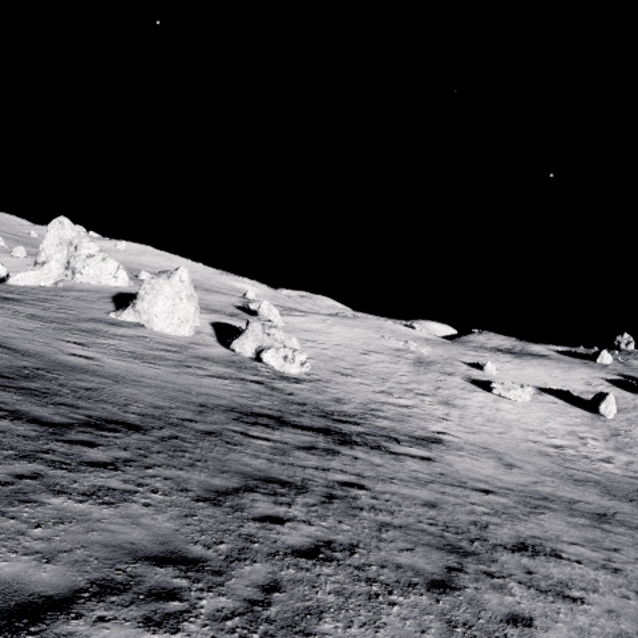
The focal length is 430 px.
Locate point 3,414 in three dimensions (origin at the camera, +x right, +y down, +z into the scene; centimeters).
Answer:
(-660, 201, 867)

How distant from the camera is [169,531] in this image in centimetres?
603

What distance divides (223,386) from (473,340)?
215 ft

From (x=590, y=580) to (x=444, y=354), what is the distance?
1616 inches

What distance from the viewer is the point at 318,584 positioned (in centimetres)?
581

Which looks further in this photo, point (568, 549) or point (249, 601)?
point (568, 549)

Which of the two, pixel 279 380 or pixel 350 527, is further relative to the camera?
pixel 279 380

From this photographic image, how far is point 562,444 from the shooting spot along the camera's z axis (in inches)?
1185

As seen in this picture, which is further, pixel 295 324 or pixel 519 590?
pixel 295 324

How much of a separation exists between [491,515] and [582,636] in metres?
5.05

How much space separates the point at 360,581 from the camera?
6.23 m

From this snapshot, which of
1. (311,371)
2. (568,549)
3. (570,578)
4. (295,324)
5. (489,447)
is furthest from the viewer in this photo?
(295,324)

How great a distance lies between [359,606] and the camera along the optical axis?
18.3ft

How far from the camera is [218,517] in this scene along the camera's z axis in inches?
272

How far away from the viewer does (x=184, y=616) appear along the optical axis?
4407 mm

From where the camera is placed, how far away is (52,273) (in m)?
40.6

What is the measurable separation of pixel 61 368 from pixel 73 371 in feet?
1.25

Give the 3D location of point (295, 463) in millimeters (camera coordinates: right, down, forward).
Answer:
(-631, 3863, 11200)

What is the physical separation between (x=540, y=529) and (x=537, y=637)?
6066mm

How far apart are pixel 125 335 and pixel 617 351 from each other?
250ft

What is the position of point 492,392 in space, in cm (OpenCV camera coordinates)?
(1490, 646, 3691)

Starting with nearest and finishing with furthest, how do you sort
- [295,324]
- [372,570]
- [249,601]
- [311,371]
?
[249,601] → [372,570] → [311,371] → [295,324]

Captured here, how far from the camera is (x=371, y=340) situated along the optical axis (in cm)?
4734
